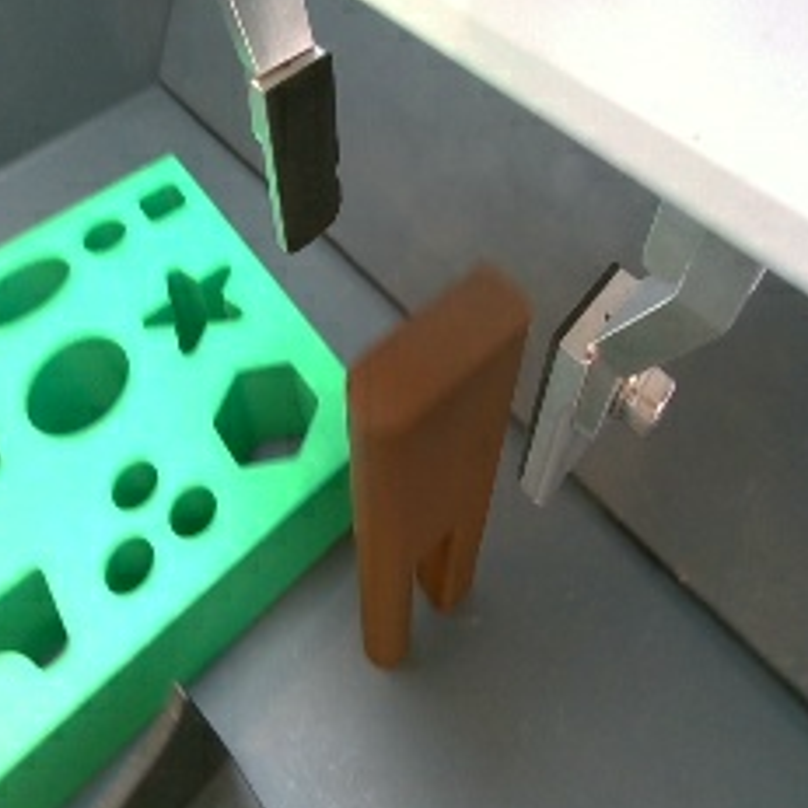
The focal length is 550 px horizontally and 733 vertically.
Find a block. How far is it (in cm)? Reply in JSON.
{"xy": [431, 400], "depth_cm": 15.4}
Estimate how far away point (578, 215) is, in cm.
30.6
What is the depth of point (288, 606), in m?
0.284
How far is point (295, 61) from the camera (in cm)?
13.9
